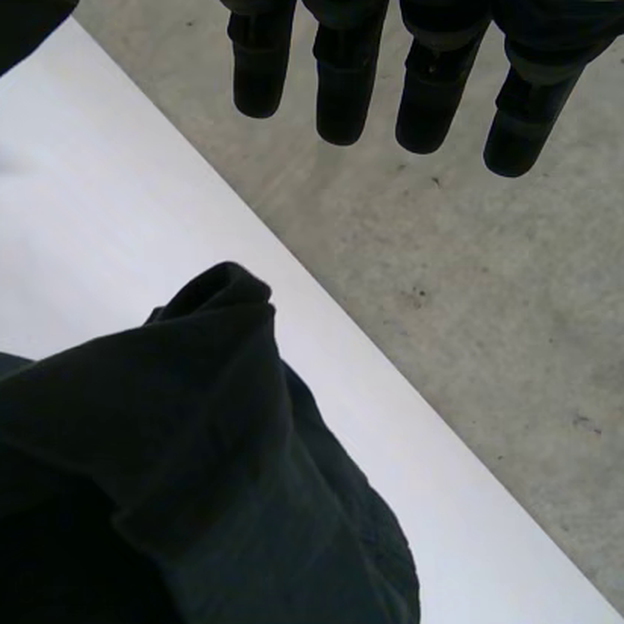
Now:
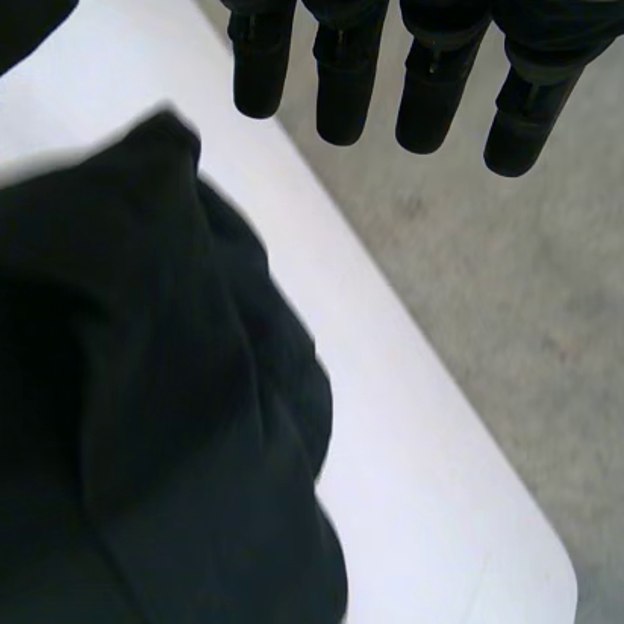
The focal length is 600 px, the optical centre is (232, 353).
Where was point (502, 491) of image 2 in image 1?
[562, 584]
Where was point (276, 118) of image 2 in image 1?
[264, 224]
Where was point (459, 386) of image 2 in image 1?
[493, 474]
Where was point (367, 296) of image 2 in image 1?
[386, 393]
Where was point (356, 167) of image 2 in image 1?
[352, 261]
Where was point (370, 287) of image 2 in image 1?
[387, 383]
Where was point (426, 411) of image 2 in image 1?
[469, 508]
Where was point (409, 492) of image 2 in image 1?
[478, 610]
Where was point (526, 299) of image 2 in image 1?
[549, 376]
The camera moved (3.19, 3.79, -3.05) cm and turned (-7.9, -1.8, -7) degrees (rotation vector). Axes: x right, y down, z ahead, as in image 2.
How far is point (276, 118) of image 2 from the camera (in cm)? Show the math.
Same point in image 1: (264, 224)
Lens distortion: small
Without the rotation = (264, 224) rotated by (7.9, 1.8, 7) degrees = (306, 140)
Disparity in x = 306 - 276 = 30 px
Pixels from centre = 306 - 232 = 74 px
Depth = (focal length * move right - pixels from centre * move ahead) / disparity = (600 * 3.19 - 74 * (-3.05)) / 30 = (1914 - (-225.7)) / 30 = 2139.7 / 30 = 71.3 cm
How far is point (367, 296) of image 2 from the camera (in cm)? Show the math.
Same point in image 1: (386, 393)
Lens distortion: small
Without the rotation = (386, 393) rotated by (7.9, 1.8, 7) degrees = (405, 330)
Disparity in x = 405 - 367 = 38 px
Pixels from centre = 405 - 232 = 173 px
Depth = (focal length * move right - pixels from centre * move ahead) / disparity = (600 * 3.19 - 173 * (-3.05)) / 38 = (1914 - (-527.65)) / 38 = 2441.65 / 38 = 64.3 cm
